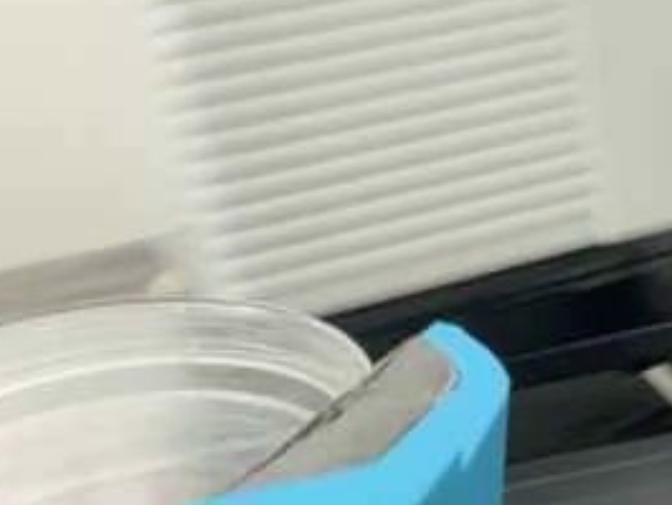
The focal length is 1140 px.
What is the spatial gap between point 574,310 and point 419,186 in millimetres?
116

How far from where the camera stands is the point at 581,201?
1.190 ft

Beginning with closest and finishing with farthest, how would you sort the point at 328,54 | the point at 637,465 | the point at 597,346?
the point at 637,465, the point at 328,54, the point at 597,346

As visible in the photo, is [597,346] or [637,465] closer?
[637,465]

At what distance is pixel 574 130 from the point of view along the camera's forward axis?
1.176 ft

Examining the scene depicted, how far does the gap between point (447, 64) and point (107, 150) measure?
0.703 meters

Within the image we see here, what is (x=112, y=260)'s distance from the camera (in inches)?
36.44

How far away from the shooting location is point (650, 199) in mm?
365

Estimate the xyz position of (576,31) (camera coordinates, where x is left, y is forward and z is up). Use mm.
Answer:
(-75, 352, 69)

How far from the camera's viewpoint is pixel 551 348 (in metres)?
0.415

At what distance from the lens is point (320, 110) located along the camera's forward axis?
0.345 m

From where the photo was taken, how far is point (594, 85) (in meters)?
0.356

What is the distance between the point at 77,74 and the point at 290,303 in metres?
0.697

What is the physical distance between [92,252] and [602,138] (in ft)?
2.323

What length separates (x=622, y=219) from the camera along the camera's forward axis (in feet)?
1.196

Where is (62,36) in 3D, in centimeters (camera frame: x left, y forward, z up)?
(23.1, 99.0, 18.3)

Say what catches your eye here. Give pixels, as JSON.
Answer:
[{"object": "petri dish", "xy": [62, 430]}]

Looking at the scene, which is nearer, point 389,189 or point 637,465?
point 637,465
